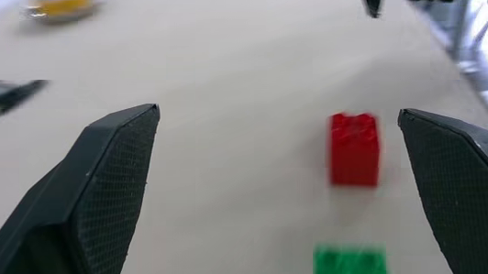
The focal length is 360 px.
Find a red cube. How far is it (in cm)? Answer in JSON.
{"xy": [355, 149], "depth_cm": 22.6}
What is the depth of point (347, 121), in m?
0.239
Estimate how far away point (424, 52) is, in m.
0.380
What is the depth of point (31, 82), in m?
0.443
